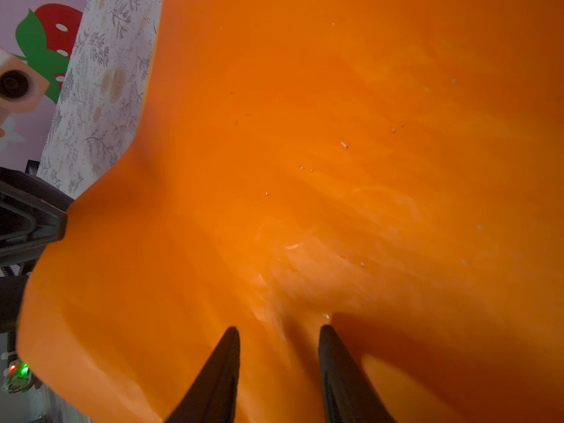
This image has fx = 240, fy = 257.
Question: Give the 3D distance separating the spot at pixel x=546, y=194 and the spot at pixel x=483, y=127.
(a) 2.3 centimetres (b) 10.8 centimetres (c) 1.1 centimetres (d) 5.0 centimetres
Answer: a

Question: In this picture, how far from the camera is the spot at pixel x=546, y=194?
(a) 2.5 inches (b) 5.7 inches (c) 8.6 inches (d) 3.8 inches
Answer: a

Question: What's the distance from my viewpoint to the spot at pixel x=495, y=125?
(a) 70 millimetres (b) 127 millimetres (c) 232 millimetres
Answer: a

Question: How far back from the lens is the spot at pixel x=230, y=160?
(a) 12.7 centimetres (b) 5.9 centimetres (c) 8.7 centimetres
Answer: a

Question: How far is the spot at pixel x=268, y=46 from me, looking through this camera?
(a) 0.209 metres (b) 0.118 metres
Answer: b

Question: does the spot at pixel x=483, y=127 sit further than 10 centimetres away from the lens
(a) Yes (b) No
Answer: b

